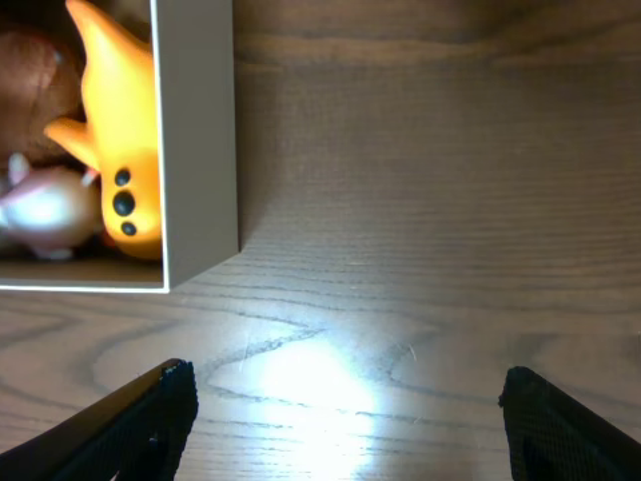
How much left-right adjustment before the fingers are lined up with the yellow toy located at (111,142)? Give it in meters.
left by 0.13 meters
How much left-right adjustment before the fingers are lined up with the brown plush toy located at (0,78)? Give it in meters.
left by 0.19 meters
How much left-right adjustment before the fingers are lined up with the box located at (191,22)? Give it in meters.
left by 0.08 meters
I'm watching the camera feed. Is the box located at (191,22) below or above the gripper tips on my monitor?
above
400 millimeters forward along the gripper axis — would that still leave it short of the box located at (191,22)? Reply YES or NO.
NO
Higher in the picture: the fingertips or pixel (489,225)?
pixel (489,225)
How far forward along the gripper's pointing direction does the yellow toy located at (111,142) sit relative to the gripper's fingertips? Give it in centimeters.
17 centimeters
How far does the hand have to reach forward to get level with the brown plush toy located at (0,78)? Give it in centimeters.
17 centimeters
